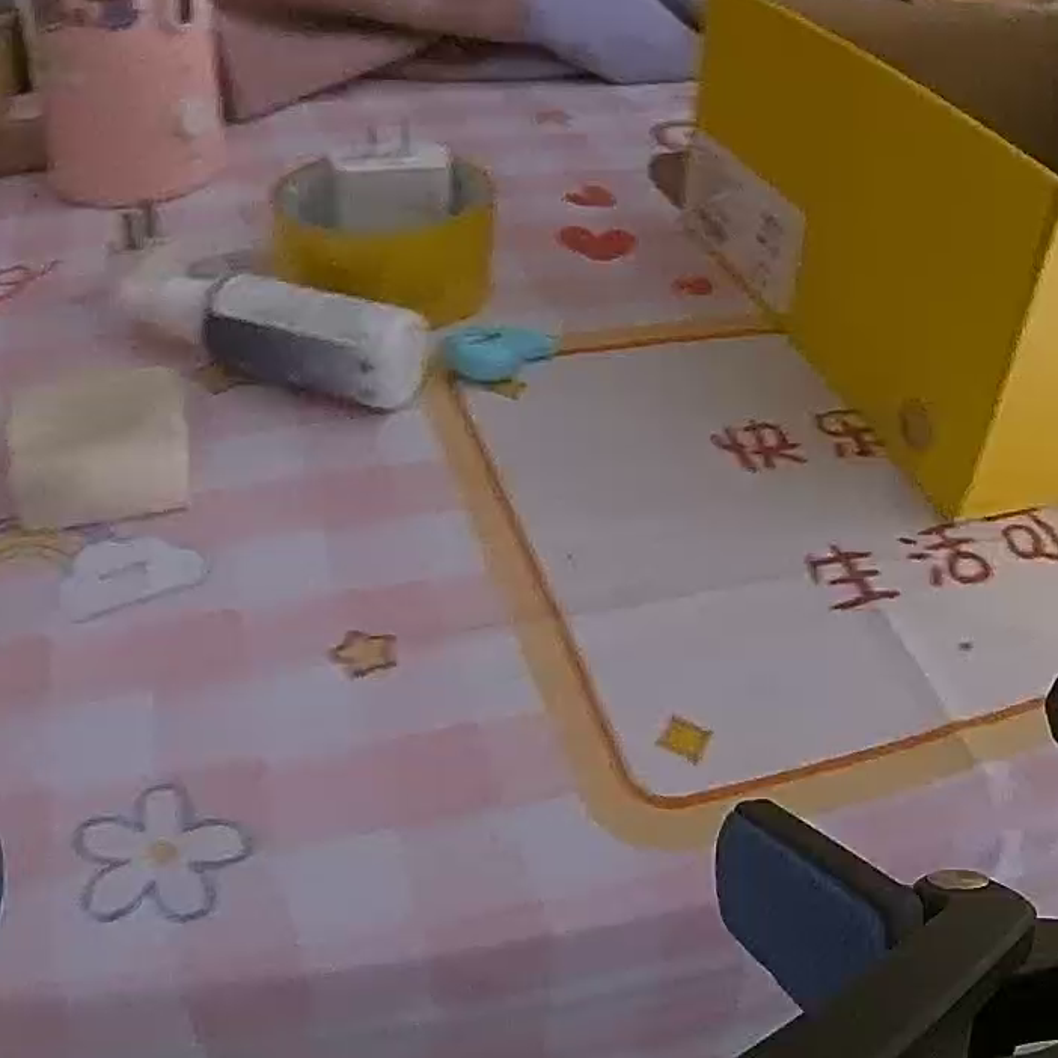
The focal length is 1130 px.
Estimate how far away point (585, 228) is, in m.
0.48
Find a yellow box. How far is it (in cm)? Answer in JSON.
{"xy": [1057, 253], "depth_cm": 25.7}
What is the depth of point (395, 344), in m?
0.35
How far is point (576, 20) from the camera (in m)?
0.60
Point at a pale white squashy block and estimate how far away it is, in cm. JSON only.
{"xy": [95, 445], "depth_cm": 32.0}
